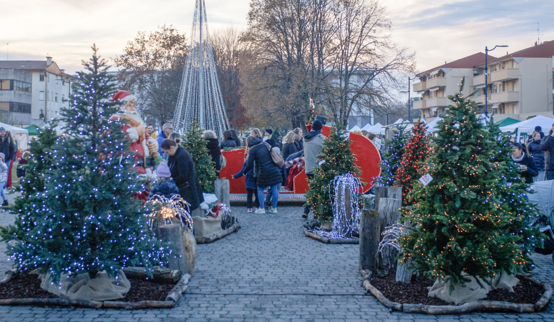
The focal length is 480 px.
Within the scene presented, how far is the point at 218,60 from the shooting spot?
156 feet

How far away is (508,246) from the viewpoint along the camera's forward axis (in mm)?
4973

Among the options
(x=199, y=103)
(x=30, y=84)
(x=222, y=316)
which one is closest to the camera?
(x=222, y=316)

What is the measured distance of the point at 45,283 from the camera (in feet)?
17.6

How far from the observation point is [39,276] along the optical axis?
5582 mm

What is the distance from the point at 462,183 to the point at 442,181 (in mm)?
200

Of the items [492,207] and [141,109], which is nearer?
[492,207]

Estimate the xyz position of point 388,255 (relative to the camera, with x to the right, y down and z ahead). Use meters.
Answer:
(1.43, 1.22, 6.19)

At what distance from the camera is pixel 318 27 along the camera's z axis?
1303 inches

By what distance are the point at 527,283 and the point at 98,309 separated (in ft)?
16.2

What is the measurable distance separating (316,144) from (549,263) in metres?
4.98

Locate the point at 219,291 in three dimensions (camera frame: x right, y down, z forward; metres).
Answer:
(-0.68, 1.54, 5.67)

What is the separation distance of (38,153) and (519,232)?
5.82 m

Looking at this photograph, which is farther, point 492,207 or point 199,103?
point 199,103

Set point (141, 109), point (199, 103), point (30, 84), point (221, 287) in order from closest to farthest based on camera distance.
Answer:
1. point (221, 287)
2. point (199, 103)
3. point (141, 109)
4. point (30, 84)

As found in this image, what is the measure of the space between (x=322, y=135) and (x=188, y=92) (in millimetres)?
12335

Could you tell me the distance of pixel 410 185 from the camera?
850 cm

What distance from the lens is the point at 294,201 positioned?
13312 millimetres

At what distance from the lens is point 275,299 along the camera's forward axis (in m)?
5.40

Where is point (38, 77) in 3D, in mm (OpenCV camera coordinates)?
(-36811, -12820, 74125)

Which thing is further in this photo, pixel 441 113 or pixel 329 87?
pixel 329 87

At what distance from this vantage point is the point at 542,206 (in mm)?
7105

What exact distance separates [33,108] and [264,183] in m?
69.7
